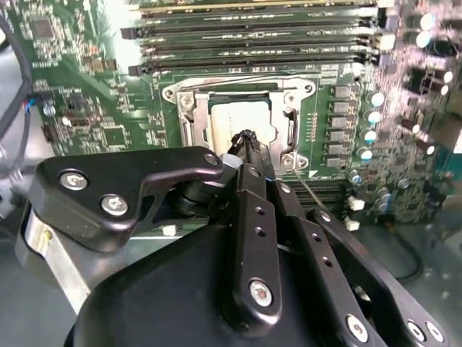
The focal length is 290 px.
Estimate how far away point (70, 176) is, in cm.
7.5
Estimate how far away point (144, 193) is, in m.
0.089
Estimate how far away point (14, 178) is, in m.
0.249
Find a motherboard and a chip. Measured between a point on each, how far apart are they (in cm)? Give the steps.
Motherboard: at (347, 86), depth ≈ 18.7 cm
Chip: at (40, 27), depth ≈ 17.8 cm
Difference across the image ≈ 20.0 cm
Depth difference = 18.7 - 17.8 = 0.9 cm
Distance = √(difference across the image² + depth difference²) = √(20.0² + 0.9²) = 20.0 cm
